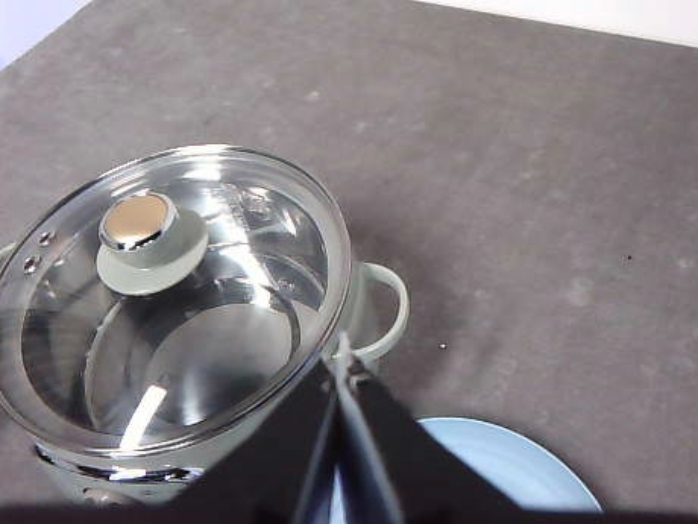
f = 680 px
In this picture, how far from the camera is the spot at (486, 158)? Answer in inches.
25.4 inches.

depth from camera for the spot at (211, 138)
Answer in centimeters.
72.6 centimeters.

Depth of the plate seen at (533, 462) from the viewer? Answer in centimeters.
44.7 centimeters.

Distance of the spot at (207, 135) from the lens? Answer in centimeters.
73.1 centimeters.

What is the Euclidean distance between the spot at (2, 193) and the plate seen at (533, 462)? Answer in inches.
23.4 inches.

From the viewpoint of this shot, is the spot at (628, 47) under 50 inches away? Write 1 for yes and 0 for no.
1

